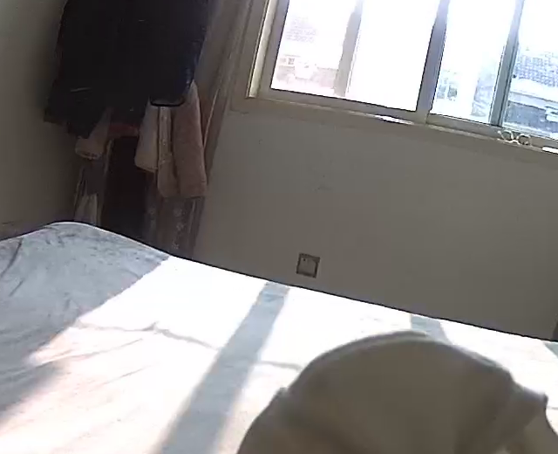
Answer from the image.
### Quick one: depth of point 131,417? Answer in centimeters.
The camera is 72.5 centimeters from point 131,417.

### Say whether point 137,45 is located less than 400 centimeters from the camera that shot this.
Yes.

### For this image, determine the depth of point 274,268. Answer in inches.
Its depth is about 102.9 inches.

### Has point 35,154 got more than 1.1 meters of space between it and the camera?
Yes.

